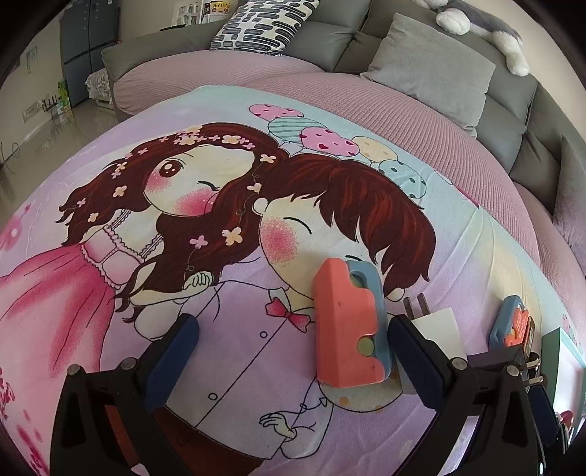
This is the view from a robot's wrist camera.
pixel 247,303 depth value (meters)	0.121
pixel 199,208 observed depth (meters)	0.144
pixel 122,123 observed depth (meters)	0.202
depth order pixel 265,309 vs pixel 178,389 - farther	pixel 265,309
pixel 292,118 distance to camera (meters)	0.234
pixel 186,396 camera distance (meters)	0.086
